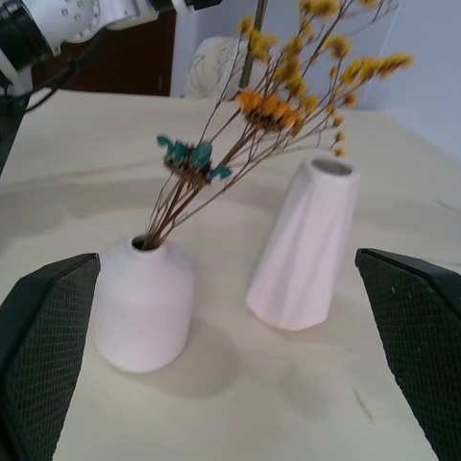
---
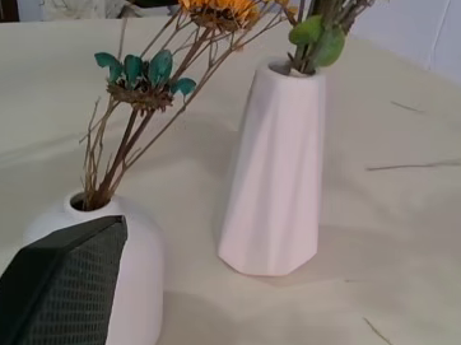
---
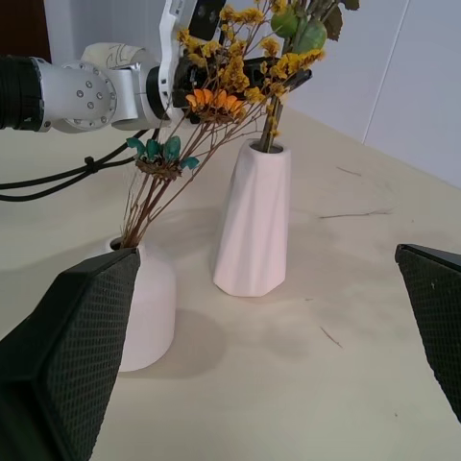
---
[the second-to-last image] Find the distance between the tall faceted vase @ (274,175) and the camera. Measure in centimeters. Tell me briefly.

Around 32.2 centimetres.

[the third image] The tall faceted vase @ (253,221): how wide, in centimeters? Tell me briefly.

5.9 centimetres

